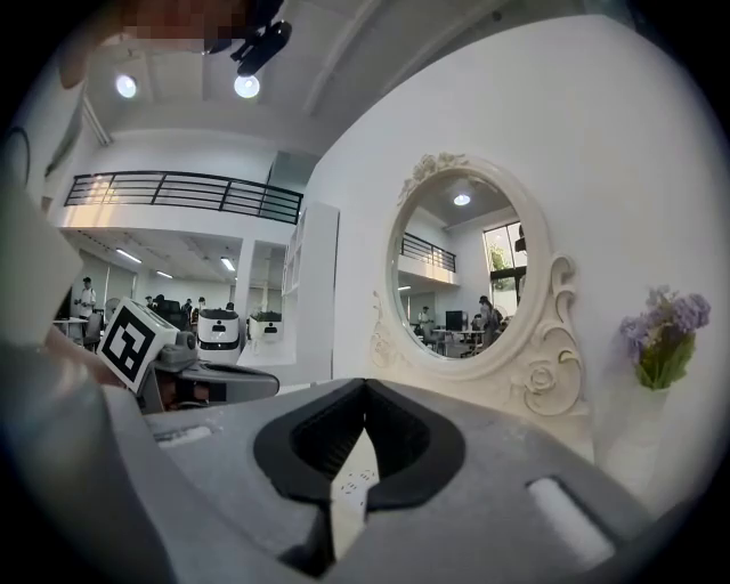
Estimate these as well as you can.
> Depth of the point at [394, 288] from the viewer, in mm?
around 659 mm
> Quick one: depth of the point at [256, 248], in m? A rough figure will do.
around 3.03 m
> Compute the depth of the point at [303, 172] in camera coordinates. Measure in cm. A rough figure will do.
around 386 cm
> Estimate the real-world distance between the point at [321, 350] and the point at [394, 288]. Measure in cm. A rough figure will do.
around 73 cm
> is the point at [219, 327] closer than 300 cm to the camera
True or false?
true
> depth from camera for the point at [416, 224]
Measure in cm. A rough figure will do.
around 61 cm
